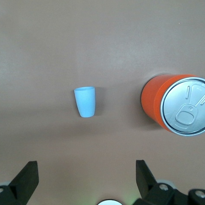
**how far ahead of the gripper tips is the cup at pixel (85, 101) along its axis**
That'd be 44.1 centimeters.

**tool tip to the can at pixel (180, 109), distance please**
That's about 37.4 centimeters.

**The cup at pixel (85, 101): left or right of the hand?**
Left.

